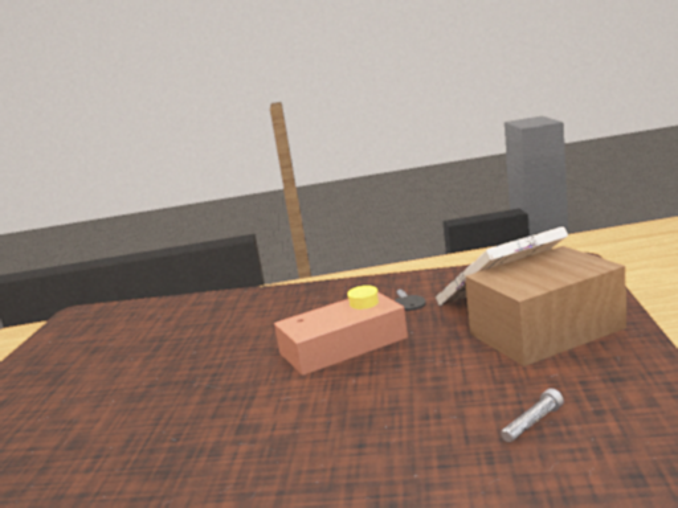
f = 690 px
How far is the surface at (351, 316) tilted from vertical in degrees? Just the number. 89
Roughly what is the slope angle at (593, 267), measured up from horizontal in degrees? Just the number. 1
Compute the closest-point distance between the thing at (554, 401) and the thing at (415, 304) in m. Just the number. 0.178
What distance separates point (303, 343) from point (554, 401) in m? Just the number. 0.178
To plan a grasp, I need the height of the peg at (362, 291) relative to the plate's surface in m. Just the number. 0.010
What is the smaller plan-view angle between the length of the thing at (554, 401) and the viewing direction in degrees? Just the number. 51
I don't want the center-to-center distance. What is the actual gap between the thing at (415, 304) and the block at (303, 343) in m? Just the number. 0.021
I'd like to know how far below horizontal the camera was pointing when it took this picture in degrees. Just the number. 18
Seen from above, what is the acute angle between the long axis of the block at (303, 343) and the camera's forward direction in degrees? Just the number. 67
